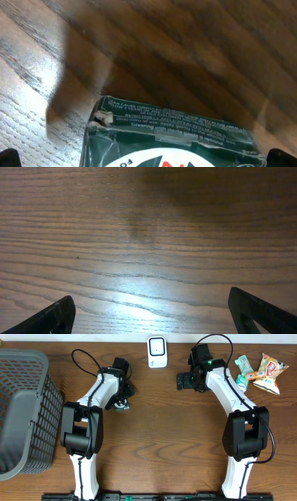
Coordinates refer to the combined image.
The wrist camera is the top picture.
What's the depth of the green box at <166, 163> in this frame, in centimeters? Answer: ~8.7 centimeters
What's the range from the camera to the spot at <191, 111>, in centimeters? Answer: ~10.8 centimeters
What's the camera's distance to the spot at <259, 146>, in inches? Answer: ~4.5 inches
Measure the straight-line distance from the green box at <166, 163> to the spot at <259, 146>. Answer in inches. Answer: ~2.0 inches
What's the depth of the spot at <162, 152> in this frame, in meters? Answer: ~0.085 meters
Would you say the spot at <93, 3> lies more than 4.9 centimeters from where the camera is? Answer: yes
